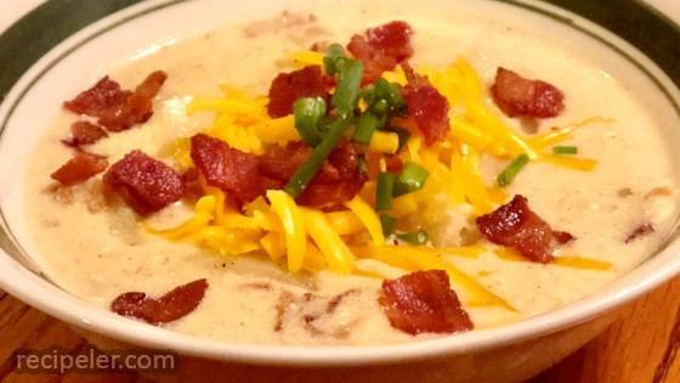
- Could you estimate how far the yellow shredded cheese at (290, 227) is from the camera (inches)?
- About 12 inches from the camera.
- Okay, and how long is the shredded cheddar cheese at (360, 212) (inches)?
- I'd guess 4 inches.
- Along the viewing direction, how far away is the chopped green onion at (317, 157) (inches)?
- 13 inches from the camera.
